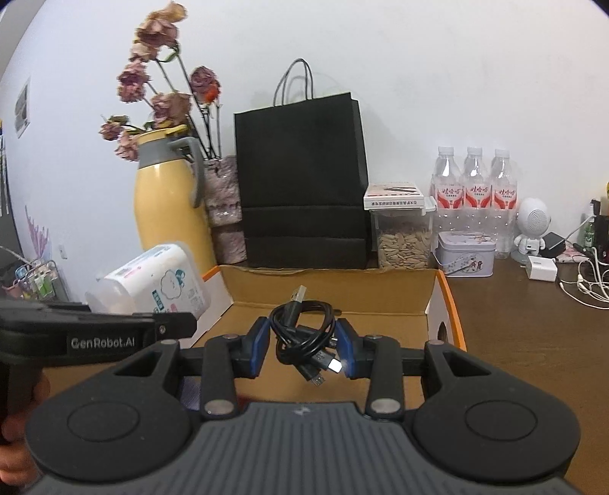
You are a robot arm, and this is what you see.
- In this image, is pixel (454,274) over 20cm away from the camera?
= yes
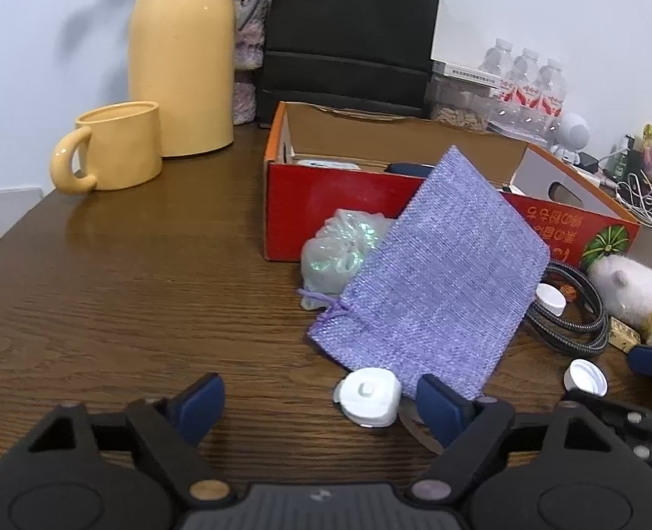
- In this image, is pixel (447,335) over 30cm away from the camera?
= no
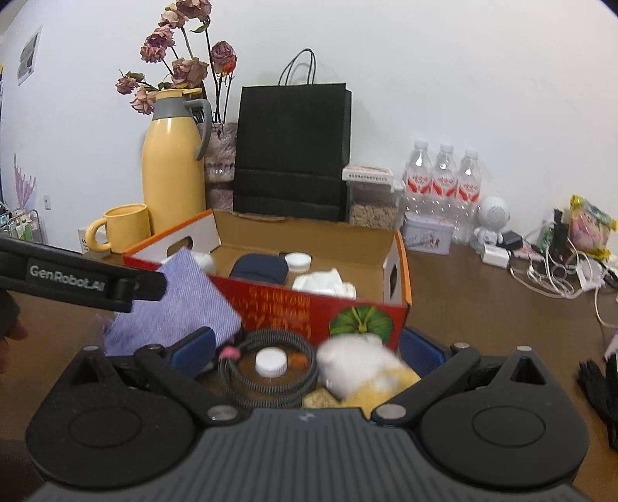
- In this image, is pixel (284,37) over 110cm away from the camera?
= no
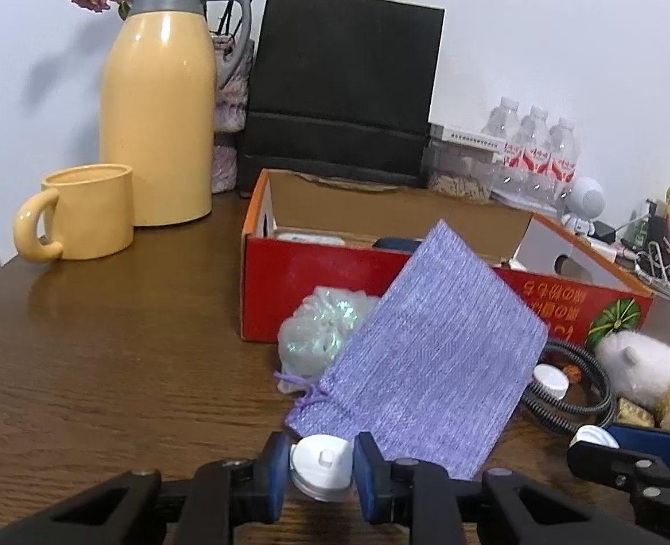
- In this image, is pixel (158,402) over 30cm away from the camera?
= no
